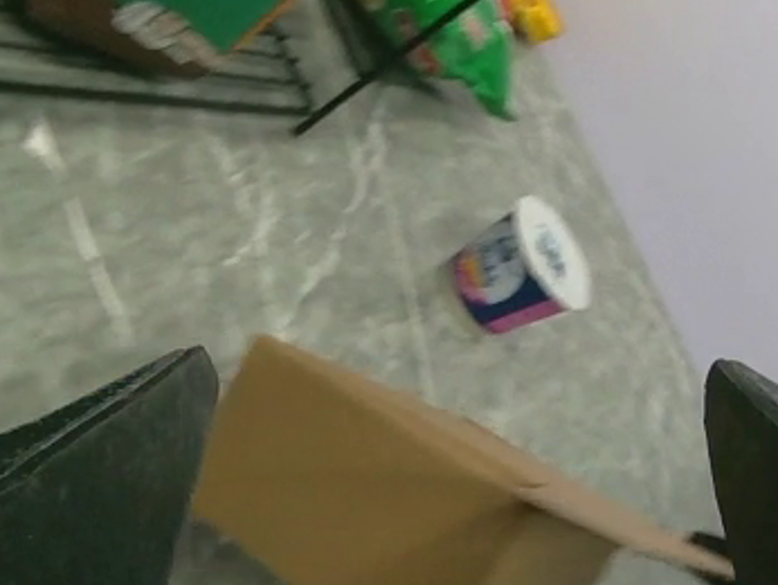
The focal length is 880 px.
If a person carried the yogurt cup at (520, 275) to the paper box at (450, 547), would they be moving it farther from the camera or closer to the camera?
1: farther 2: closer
2
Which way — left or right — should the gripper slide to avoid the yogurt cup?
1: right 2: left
2
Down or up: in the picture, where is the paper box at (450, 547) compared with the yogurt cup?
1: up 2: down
2
